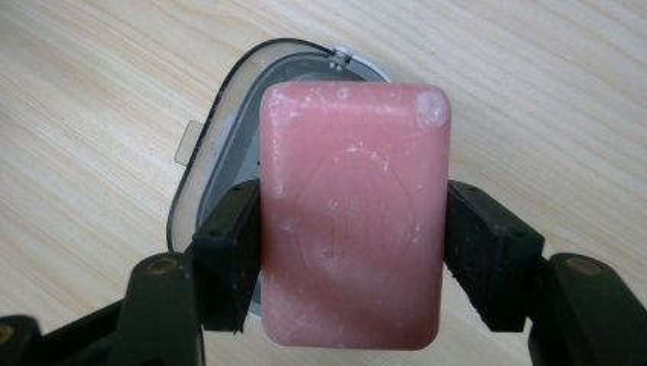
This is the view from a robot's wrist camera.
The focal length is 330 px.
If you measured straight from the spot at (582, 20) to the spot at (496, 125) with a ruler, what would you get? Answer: 0.070 m
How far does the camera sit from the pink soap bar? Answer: 0.087 m
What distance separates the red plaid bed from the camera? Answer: no red plaid bed in view
